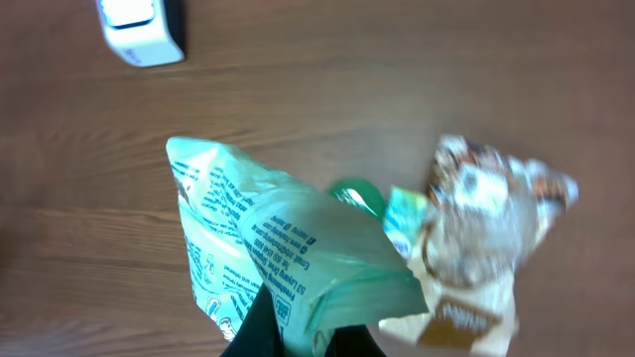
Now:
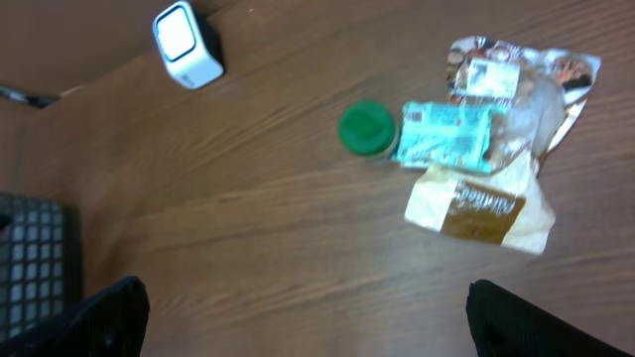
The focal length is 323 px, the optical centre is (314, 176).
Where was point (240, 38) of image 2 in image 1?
[211, 21]
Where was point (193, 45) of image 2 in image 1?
[150, 18]
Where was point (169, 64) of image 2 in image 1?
[109, 31]
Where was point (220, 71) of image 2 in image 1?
[179, 58]
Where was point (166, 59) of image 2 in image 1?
[106, 21]
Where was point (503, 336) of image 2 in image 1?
on the gripper
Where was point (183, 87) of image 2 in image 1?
[122, 60]
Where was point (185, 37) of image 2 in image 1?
[140, 6]
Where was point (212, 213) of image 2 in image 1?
[138, 231]
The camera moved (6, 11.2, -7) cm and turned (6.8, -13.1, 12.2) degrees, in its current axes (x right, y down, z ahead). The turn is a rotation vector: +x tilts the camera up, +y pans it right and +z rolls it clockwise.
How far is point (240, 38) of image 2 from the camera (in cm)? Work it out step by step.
Match in image 1: (211, 21)
Lens distortion: small
Without the rotation = (211, 21) rotated by (-6.8, 13.1, -12.2) degrees = (267, 87)
Disparity in y = 87 - 38 = 49 px
Pixels from centre = 87 - 176 = -89 px
Depth = (focal length * move down - pixels from centre * move ahead) / disparity = (323 * 11.2 - (-89) * (-7)) / 49 = (3617.6 - 623) / 49 = 2994.6 / 49 = 61.1 cm
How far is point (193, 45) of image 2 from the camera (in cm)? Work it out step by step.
Match in image 1: (150, 18)
Lens distortion: small
Without the rotation = (150, 18) rotated by (-6.8, 13.1, -12.2) degrees = (217, 100)
Disparity in y = 100 - 45 = 55 px
Pixels from centre = 100 - 176 = -76 px
Depth = (focal length * move down - pixels from centre * move ahead) / disparity = (323 * 11.2 - (-76) * (-7)) / 55 = (3617.6 - 532) / 55 = 3085.6 / 55 = 56.1 cm
